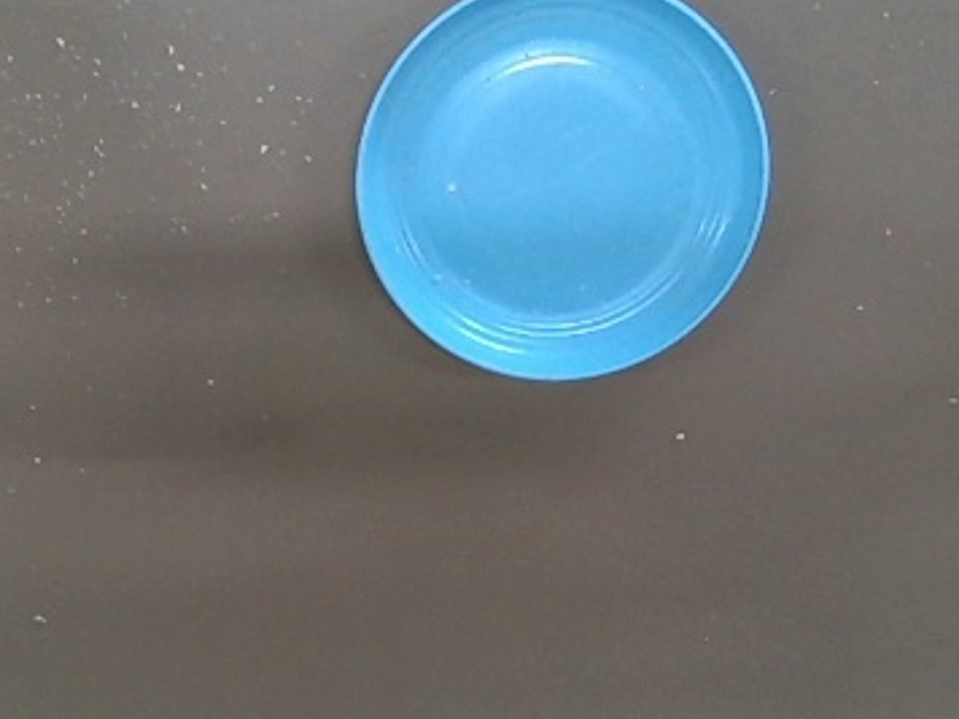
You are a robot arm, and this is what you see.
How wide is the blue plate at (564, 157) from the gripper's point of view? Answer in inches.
7.7
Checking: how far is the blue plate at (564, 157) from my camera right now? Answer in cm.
51.5
